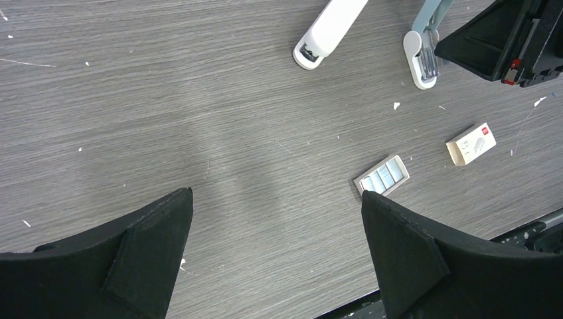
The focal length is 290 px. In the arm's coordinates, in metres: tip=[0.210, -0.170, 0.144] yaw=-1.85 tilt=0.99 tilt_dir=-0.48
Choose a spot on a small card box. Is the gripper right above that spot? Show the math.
Small card box: pixel (471, 143)
Spot straight below the gripper: (239, 191)
Offset right in the picture ≈ 0.267 m
Offset up in the picture ≈ 0.055 m
Picture right, in the arm's axes = (cos(yaw), sin(yaw)) = (cos(-1.85), sin(-1.85)) = (-0.276, -0.961)
Picture up, in the arm's axes = (-sin(yaw), cos(yaw)) = (0.961, -0.276)
Move = offset right × picture right + offset up × picture up = 0.267 × (-0.276, -0.961) + 0.055 × (0.961, -0.276) = (-0.021, -0.272) m
Goal = tip + move = (0.210, -0.170) + (-0.021, -0.272) = (0.189, -0.442) m
Distance to move = √((-0.021)² + (-0.272)²) = 0.273 m
Lined up (within 0.02 m)? 0.273 ≥ 0.02, so no
